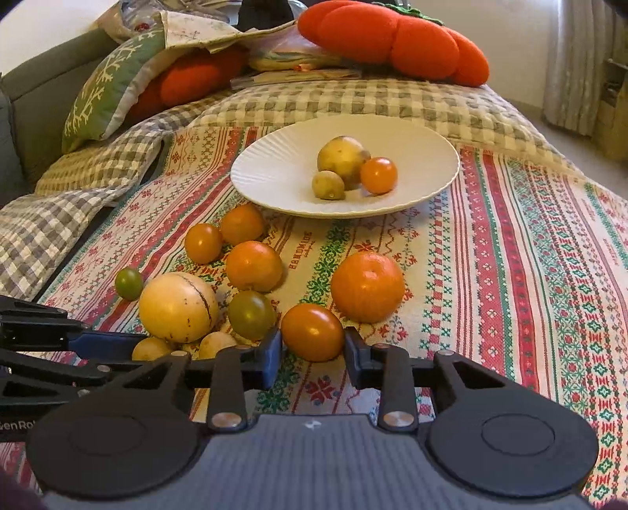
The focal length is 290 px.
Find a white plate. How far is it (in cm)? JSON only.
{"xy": [275, 177], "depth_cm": 27.8}
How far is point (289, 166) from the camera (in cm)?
29.9
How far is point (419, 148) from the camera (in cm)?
26.9
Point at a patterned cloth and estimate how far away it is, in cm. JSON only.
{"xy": [510, 275], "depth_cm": 18.9}
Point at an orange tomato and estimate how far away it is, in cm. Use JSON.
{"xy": [312, 332], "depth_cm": 13.6}
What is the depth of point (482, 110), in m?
0.296
